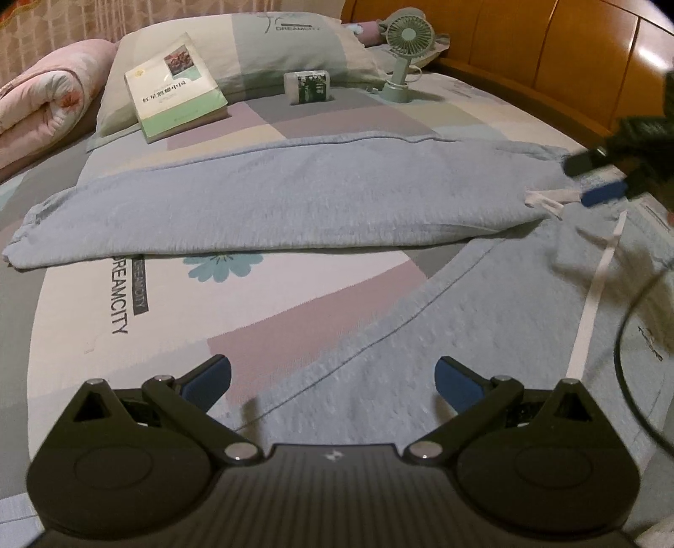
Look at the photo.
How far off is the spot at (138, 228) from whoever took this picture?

Roughly 0.28 m

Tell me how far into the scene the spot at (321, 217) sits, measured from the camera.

Roughly 0.29 m

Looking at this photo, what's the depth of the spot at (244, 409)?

Roughly 0.17 m

